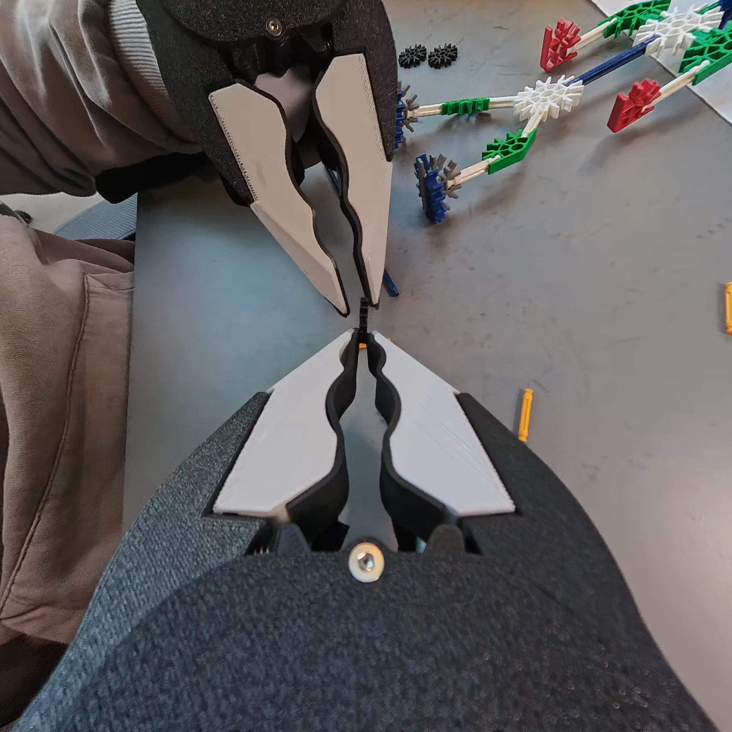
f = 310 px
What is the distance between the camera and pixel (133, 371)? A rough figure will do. 228 millimetres
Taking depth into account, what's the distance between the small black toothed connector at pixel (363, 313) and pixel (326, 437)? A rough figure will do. 87 millimetres
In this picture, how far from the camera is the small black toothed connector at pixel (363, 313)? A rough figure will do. 155 millimetres
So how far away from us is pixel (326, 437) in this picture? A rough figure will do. 81 millimetres
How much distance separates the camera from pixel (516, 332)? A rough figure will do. 166 millimetres
